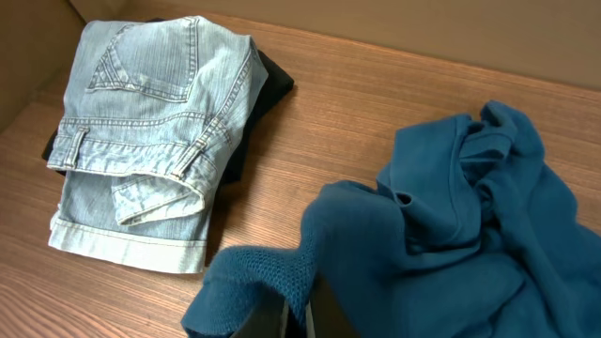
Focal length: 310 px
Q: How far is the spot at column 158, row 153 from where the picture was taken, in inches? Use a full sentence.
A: From the lens, the spot at column 158, row 153 is about 12.7 inches away.
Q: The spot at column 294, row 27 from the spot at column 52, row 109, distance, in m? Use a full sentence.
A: The real-world distance between the spot at column 294, row 27 and the spot at column 52, row 109 is approximately 0.420 meters.
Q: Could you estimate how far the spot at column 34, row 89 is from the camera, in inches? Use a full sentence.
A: The spot at column 34, row 89 lies at roughly 19.6 inches from the camera.
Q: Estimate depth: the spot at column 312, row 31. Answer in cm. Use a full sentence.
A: The spot at column 312, row 31 appears at a camera distance of 52.6 centimeters.
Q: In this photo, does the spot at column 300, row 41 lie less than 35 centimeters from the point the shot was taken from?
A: nope
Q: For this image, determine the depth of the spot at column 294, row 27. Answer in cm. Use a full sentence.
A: Seen from the camera, the spot at column 294, row 27 lies at a depth of 53.5 centimeters.
